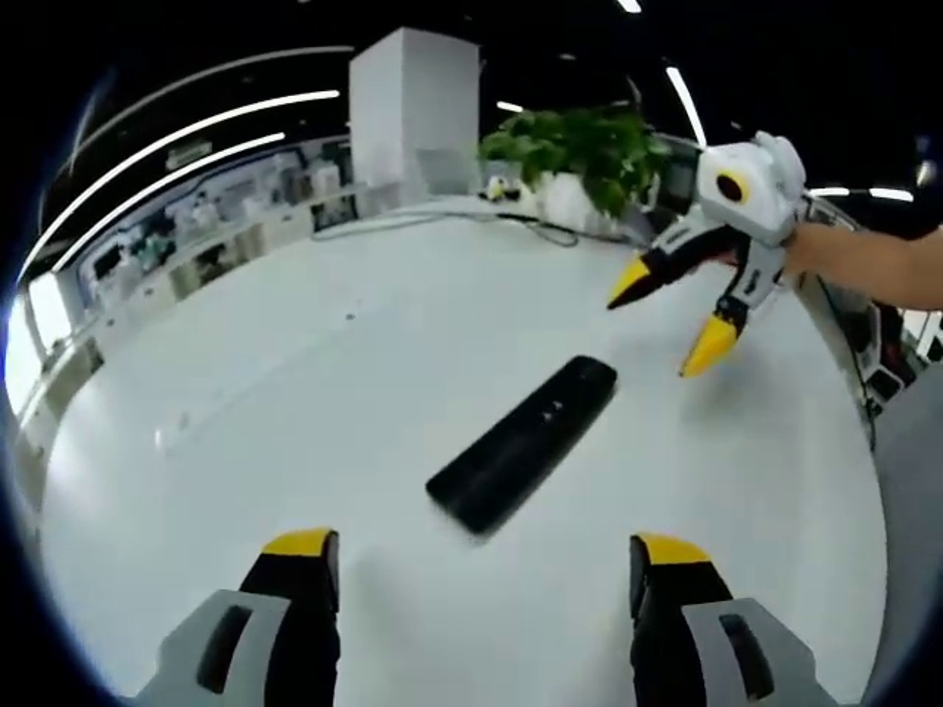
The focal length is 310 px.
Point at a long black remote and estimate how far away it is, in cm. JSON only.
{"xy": [489, 479], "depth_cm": 15.0}
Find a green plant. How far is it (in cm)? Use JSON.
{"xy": [604, 146], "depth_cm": 42.0}
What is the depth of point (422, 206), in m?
0.86
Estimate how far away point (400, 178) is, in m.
2.35
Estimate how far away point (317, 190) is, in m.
2.40
